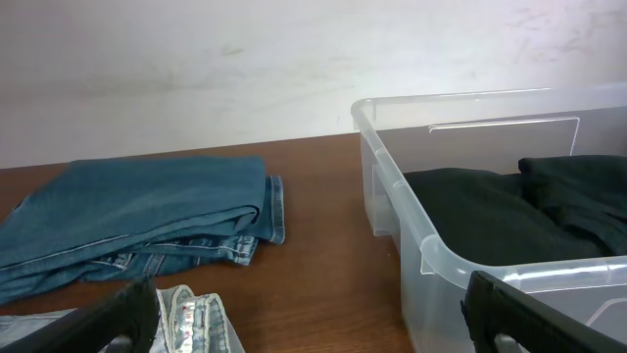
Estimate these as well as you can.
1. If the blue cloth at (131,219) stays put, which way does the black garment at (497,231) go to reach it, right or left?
Left
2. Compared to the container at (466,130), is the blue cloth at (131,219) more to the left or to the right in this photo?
Left
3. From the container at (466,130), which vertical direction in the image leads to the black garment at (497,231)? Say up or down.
Down
